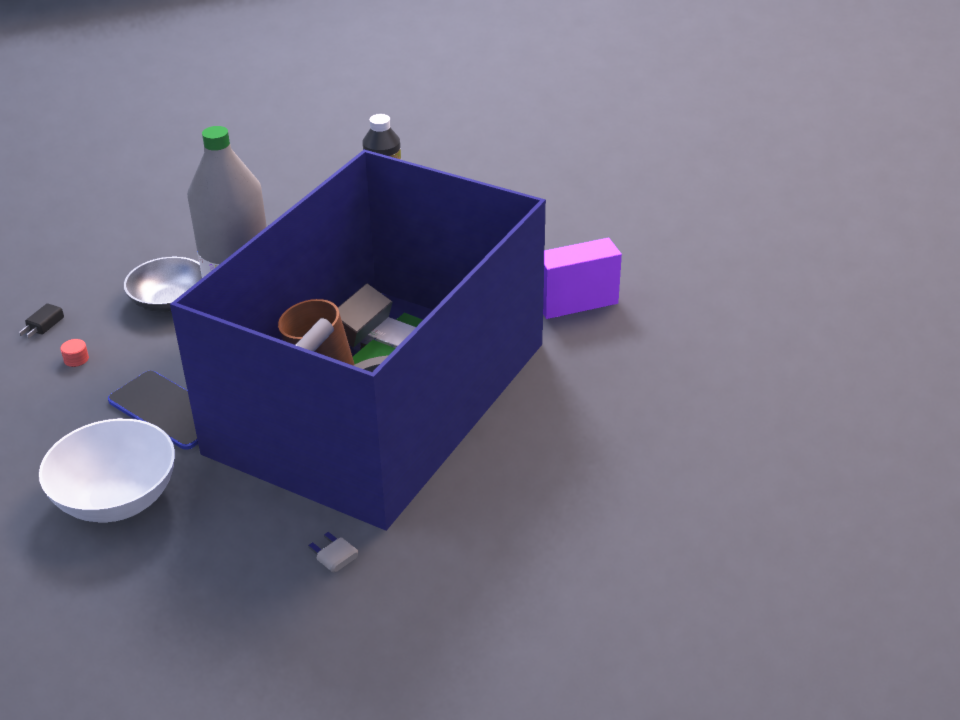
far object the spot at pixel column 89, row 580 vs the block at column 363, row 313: The block at column 363, row 313.
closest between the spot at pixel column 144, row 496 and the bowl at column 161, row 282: The spot at pixel column 144, row 496.
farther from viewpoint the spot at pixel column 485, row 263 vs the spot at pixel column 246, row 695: The spot at pixel column 485, row 263.
